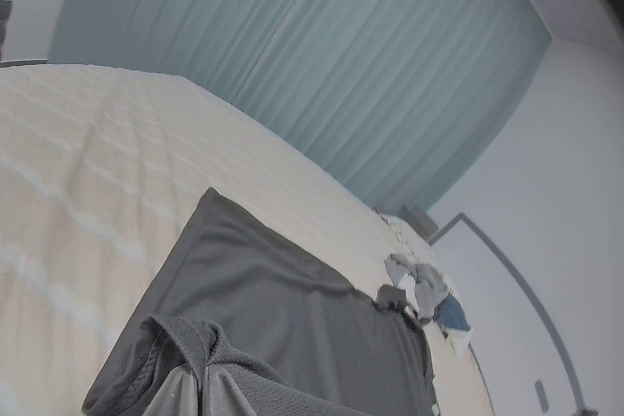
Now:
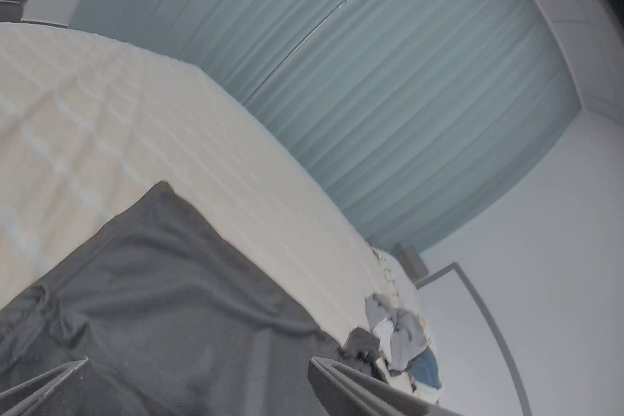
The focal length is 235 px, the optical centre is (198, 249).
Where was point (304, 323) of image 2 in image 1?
[341, 284]
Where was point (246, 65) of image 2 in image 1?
[228, 64]
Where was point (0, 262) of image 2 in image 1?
[120, 270]
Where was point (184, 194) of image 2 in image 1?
[227, 195]
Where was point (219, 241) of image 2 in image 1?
[263, 228]
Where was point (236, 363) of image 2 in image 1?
[303, 318]
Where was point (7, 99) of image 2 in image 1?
[58, 137]
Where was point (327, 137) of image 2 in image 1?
[317, 117]
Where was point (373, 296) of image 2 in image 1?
[391, 257]
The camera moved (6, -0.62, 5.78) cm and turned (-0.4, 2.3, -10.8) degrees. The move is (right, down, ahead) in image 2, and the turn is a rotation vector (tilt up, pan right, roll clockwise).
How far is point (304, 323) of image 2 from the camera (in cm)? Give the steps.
Same point in image 1: (341, 284)
Lens distortion: too large to triangulate
Depth by eye: about 30.7 cm
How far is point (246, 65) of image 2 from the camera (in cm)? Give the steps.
Same point in image 1: (228, 64)
Lens distortion: too large to triangulate
Depth by eye: about 120.1 cm
